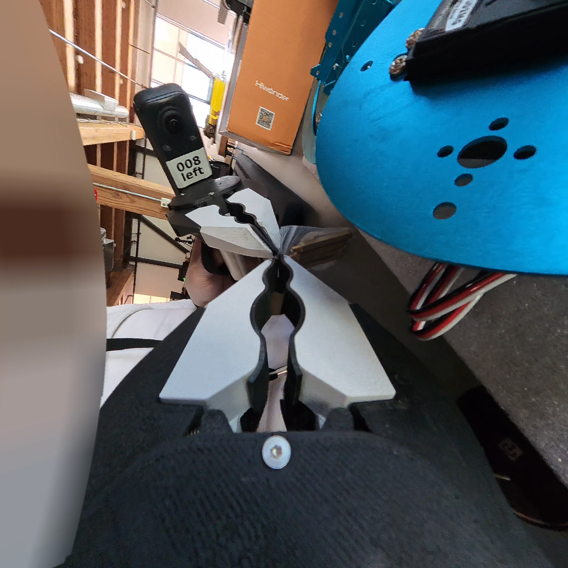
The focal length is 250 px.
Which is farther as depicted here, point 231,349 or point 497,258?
point 231,349

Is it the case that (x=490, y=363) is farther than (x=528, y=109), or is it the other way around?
(x=490, y=363)

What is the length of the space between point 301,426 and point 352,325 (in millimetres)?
106

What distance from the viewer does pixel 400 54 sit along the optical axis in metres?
0.08

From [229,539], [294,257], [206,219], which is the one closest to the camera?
[229,539]

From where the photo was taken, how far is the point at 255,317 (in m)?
0.10

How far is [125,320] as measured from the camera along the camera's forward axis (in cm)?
28.4

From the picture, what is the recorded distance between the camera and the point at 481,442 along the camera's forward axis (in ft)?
0.27

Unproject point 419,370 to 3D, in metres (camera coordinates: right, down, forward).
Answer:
(0.039, 0.025, 0.072)

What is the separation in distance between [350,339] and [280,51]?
33.1cm

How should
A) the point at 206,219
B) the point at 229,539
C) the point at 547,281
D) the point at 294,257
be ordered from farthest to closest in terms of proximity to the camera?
the point at 206,219, the point at 294,257, the point at 547,281, the point at 229,539

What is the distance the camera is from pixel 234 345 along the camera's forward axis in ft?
0.26

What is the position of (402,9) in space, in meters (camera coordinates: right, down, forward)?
(0.042, -0.097, 0.087)

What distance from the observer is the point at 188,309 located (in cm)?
31.3

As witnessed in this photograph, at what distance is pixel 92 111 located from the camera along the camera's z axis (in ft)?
13.26

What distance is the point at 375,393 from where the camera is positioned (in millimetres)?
66

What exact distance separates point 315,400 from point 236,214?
174 millimetres

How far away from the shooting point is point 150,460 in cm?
4.9

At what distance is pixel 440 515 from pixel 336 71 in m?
0.20

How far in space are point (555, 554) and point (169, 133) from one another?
0.981ft

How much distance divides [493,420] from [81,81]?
22.605 feet

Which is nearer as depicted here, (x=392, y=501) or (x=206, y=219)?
(x=392, y=501)

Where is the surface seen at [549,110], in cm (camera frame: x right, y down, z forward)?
(5.2, -3.4, 4.8)
